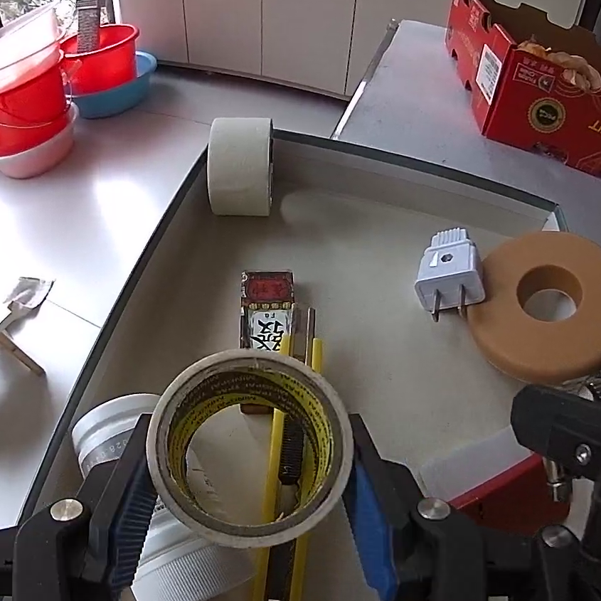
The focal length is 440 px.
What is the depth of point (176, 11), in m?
1.19
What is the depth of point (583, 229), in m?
0.25
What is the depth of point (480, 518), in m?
0.13
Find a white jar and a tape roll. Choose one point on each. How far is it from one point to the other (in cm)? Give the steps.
White jar: pixel (182, 570), depth: about 10.4 cm
Tape roll: pixel (230, 378), depth: about 10.9 cm
Difference in the image plane: about 5.5 cm
Depth difference = 10.9 - 10.4 = 0.5 cm
Total distance = sqrt(difference in the image plane^2 + depth difference^2) = sqrt(5.5^2 + 0.5^2) = 5.5 cm
